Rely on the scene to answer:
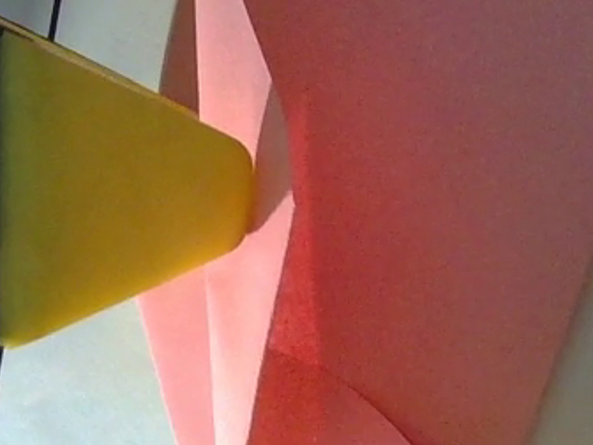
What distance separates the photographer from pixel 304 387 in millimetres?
126

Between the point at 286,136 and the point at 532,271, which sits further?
the point at 286,136

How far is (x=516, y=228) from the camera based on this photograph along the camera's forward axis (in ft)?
0.336

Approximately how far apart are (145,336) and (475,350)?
0.264 ft

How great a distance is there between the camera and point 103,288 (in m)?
0.083

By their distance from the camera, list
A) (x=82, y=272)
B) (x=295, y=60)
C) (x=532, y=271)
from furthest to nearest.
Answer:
(x=295, y=60), (x=532, y=271), (x=82, y=272)

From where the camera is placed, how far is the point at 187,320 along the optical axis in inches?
5.83

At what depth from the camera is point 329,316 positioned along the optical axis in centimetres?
12.3

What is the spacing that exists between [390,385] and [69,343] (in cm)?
10.1

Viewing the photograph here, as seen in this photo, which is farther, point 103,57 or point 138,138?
point 103,57

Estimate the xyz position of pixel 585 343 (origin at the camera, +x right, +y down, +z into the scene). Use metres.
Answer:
(0.037, 0.016, 0.096)

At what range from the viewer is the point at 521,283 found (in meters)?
0.101

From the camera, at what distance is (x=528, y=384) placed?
0.329ft

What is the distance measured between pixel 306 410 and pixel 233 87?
0.064 m

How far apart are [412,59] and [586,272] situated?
41 millimetres

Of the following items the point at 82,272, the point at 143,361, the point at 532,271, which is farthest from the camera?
the point at 143,361

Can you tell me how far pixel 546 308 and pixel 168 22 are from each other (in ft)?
0.324

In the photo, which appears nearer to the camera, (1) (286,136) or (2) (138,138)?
(2) (138,138)

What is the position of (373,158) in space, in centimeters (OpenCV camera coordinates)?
(1.2, -1.0, 11.8)

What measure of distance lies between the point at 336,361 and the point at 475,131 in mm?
44

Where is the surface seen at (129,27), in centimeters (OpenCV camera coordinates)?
(-3.9, -4.5, 16.3)

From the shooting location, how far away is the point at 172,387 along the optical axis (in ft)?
0.495

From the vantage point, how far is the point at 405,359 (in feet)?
0.371
